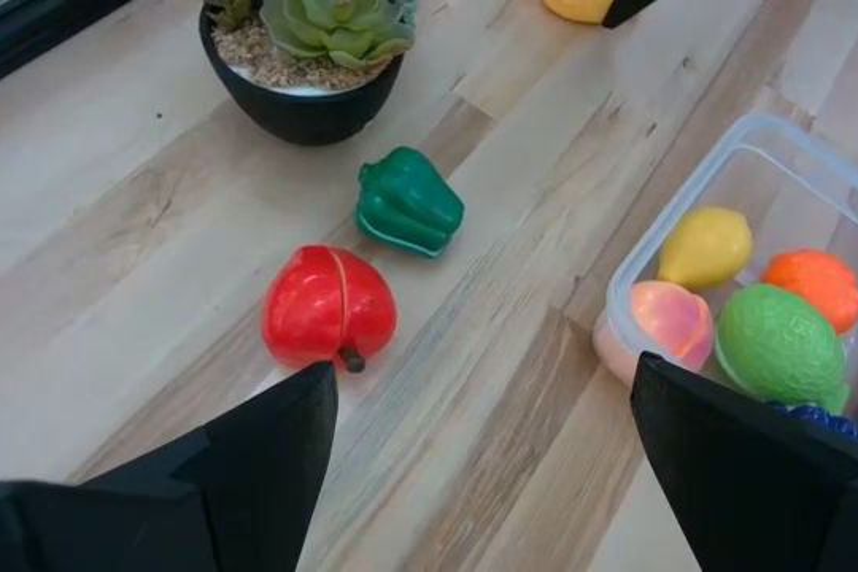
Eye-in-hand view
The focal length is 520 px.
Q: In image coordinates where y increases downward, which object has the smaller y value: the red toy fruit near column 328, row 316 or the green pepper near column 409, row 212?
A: the green pepper
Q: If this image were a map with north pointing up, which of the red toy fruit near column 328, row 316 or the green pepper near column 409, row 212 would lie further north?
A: the green pepper
